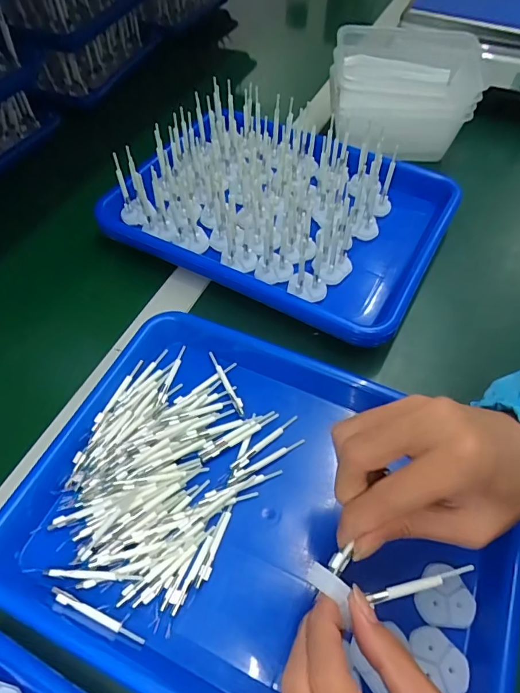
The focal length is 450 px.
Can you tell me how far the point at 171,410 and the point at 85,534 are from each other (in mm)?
107

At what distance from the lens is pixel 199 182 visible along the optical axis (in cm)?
50.9

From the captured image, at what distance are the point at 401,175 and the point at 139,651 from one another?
1.666 ft

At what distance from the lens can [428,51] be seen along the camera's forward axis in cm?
60.0

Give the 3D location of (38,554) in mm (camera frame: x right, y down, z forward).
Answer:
(-153, 144, 310)

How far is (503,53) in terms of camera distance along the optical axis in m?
0.618

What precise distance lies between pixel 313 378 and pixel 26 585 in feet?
0.821

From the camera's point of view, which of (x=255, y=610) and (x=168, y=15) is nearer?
(x=255, y=610)

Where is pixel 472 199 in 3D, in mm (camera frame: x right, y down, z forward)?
(262, -181, 555)

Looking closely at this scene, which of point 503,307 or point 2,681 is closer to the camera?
point 2,681

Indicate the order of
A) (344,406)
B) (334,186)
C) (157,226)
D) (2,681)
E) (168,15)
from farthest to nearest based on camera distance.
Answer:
(168,15), (334,186), (157,226), (344,406), (2,681)

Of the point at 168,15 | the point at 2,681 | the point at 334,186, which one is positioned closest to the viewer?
the point at 2,681

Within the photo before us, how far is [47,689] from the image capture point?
0.254 meters

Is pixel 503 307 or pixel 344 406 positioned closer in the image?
pixel 344 406

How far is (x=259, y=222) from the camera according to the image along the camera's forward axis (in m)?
0.479

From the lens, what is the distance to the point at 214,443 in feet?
1.154

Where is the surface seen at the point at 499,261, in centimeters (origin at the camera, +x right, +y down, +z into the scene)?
(27.3, -9.7, 51.3)

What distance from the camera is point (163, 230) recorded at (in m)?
0.469

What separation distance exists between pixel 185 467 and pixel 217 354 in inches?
4.28

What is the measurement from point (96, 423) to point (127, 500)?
2.72 inches

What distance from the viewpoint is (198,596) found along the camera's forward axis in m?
0.298

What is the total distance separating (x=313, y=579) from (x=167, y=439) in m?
0.157

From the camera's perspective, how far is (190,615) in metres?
0.292
